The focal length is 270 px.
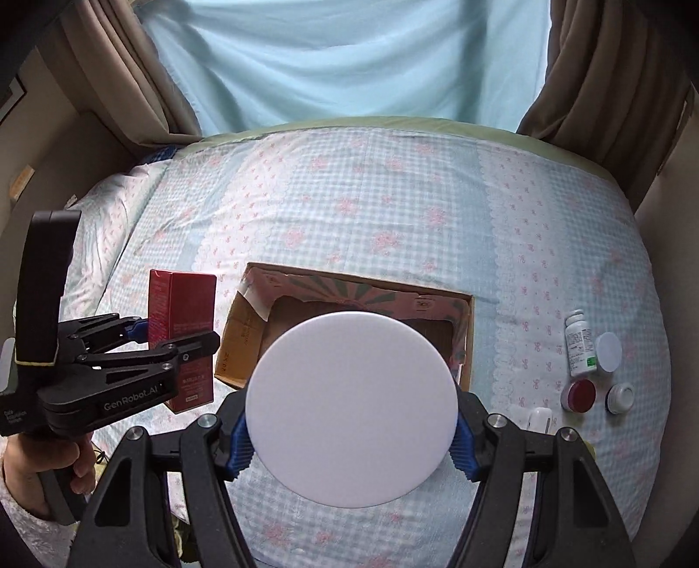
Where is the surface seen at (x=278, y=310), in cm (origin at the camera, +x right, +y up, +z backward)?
(-11.7, -1.8, -43.0)

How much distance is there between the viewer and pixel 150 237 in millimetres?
587

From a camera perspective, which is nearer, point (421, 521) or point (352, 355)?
point (352, 355)

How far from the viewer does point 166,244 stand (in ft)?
1.83

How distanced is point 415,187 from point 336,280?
28.1 cm

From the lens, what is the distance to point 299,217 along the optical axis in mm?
502

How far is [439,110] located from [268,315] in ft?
2.78

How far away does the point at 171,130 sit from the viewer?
71.9 centimetres

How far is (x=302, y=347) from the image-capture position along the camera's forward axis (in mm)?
80

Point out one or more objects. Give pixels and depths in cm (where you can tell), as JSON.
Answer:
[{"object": "red-lidded jar", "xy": [580, 394]}, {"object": "box", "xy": [236, 350], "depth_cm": 35.3}, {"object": "white earbud case", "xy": [540, 420], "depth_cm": 29.3}, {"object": "white pill bottle", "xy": [579, 343]}, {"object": "carton", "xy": [181, 315], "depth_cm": 15.9}, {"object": "white lid", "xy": [352, 404], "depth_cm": 7.5}]

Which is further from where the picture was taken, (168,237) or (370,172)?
(168,237)

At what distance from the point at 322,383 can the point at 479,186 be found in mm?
535

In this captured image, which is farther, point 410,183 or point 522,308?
point 410,183

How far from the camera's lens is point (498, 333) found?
1.202ft

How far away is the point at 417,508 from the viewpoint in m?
0.29

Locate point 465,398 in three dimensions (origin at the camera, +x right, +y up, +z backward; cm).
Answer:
(4.2, -3.6, -8.6)

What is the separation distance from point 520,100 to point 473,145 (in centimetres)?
40.4

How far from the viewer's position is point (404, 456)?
0.07m
